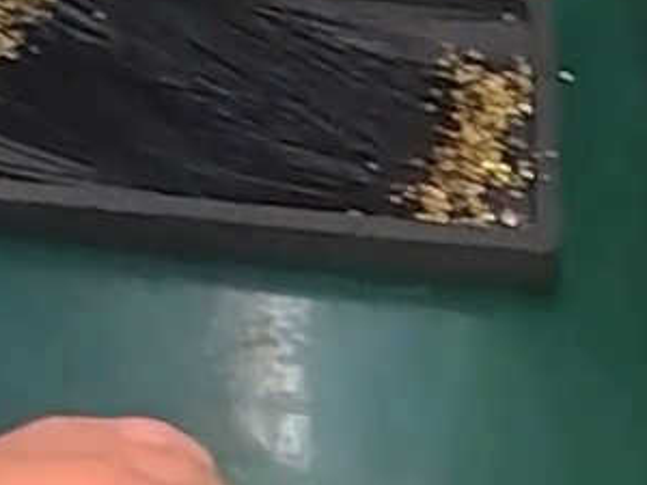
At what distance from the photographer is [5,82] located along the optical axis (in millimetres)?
515

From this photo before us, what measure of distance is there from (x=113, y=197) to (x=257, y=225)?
5.7cm

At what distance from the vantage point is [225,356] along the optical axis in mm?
452

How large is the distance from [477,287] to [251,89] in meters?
0.127

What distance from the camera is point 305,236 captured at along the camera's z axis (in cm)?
47.4

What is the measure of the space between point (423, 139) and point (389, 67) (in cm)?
4.3

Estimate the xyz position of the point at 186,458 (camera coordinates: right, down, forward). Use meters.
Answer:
(-0.042, 0.066, 0.388)

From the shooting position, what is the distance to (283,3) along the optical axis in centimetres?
55.7

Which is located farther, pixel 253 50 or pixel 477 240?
pixel 253 50

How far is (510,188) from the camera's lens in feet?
1.629

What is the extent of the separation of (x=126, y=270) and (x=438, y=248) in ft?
0.385

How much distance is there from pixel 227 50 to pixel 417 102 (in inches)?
3.31

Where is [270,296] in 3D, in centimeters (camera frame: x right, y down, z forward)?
(-2.0, 2.0, 47.5)

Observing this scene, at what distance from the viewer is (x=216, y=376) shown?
1.464ft

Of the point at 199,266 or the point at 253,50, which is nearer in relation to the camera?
the point at 199,266

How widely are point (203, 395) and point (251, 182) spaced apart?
0.300 ft

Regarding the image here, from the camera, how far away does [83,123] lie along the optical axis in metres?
0.507

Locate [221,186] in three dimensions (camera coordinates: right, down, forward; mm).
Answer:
(-39, -21, 487)

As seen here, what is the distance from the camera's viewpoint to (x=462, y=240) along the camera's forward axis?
0.475 metres

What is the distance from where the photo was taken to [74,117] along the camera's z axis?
509mm
